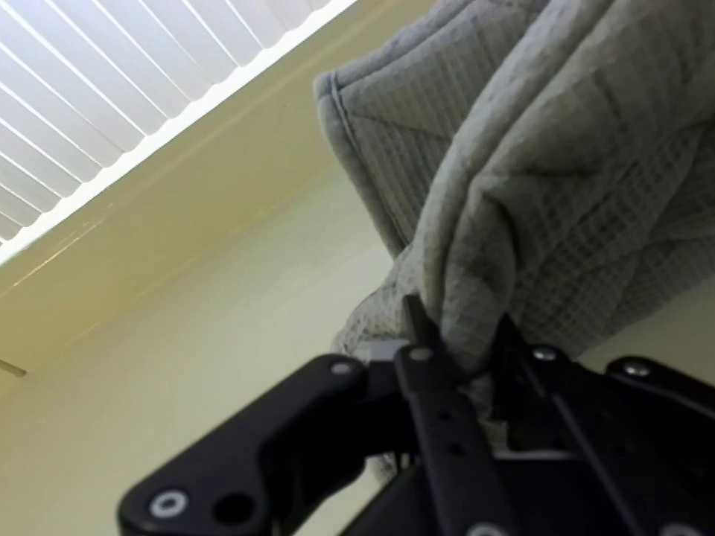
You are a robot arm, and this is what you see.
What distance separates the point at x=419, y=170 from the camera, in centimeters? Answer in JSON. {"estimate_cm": 21.1}
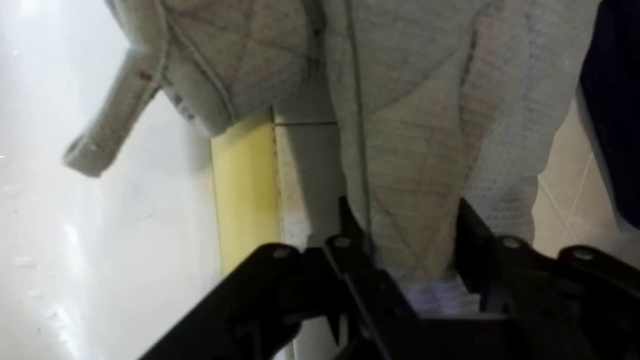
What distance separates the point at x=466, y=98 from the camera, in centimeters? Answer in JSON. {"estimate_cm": 13.1}
